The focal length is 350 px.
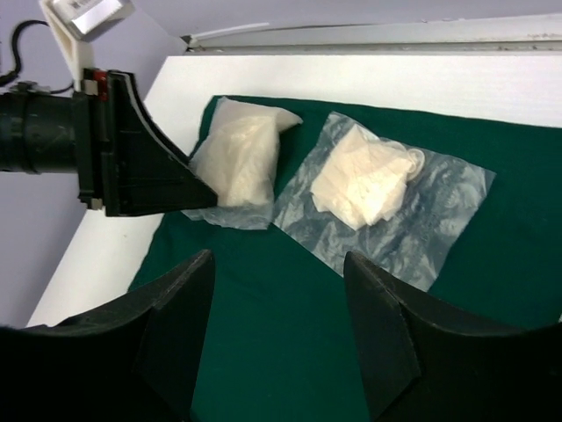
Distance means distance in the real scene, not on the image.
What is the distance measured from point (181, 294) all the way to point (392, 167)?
17.5cm

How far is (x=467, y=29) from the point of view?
0.27 meters

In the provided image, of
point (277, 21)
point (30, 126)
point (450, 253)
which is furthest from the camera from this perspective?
point (277, 21)

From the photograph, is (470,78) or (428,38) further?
(428,38)

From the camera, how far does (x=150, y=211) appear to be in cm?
26.6

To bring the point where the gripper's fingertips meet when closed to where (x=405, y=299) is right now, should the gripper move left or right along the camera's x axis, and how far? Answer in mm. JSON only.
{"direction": "right", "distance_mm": 35}

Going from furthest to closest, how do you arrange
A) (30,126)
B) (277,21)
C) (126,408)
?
(277,21), (30,126), (126,408)

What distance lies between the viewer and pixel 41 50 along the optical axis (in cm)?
44.6

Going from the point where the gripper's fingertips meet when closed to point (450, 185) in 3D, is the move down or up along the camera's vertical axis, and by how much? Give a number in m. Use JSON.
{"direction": "up", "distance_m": 0.034}

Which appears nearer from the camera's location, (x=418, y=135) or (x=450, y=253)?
(x=450, y=253)

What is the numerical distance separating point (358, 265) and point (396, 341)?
0.137 feet

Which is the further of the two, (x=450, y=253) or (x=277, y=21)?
(x=277, y=21)

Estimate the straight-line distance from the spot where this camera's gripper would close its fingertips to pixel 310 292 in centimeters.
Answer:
10.6

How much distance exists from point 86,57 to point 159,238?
7.57 inches

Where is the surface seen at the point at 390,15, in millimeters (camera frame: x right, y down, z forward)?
(99, -173, 305)

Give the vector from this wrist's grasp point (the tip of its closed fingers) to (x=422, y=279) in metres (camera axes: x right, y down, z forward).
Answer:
(0.088, 0.022, 0.053)

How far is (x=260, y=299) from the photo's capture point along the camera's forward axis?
0.27 metres

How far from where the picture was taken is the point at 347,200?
0.803 ft

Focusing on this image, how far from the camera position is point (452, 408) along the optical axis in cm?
5.9

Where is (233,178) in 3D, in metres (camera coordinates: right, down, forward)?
(-0.039, -0.026, 0.295)

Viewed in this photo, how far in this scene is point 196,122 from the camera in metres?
0.41

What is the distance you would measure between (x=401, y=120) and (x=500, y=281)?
0.411ft

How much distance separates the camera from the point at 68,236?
0.54 metres

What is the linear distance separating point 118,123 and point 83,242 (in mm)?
317

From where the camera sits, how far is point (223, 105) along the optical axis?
34.3 centimetres

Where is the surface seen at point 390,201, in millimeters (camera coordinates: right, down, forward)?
(73, -5, 228)

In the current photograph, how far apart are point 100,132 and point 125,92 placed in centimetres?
3.2
